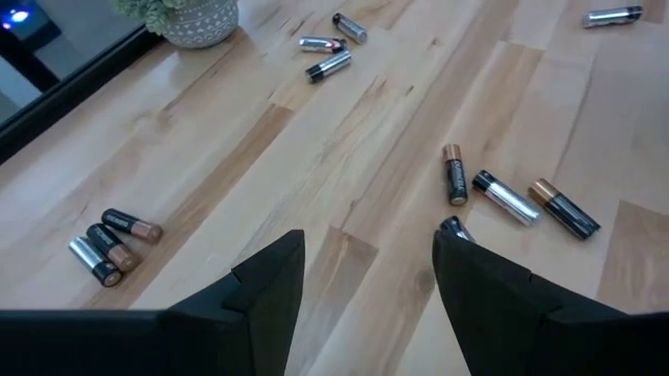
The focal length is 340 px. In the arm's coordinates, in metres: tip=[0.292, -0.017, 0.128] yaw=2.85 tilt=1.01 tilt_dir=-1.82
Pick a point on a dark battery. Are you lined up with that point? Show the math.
Dark battery: pixel (562, 209)
Going straight down, the gripper lands at: (367, 348)
Offset right in the picture ≈ 0.139 m
Offset up in the picture ≈ 0.082 m
Picture right, in the arm's axes = (cos(yaw), sin(yaw)) = (cos(2.85), sin(2.85)) = (-0.958, 0.287)
Picture up, in the arm's axes = (-sin(yaw), cos(yaw)) = (-0.287, -0.958)
Move = offset right · picture right + offset up · picture up = 0.139 · (-0.958, 0.287) + 0.082 · (-0.287, -0.958) = (-0.157, -0.039) m
Goal = tip + move = (0.292, -0.017) + (-0.157, -0.039) = (0.135, -0.056) m
Length of the move = √((-0.157)² + (-0.039)²) = 0.162 m
Lined up (within 0.02 m)? 0.162 ≥ 0.02, so no
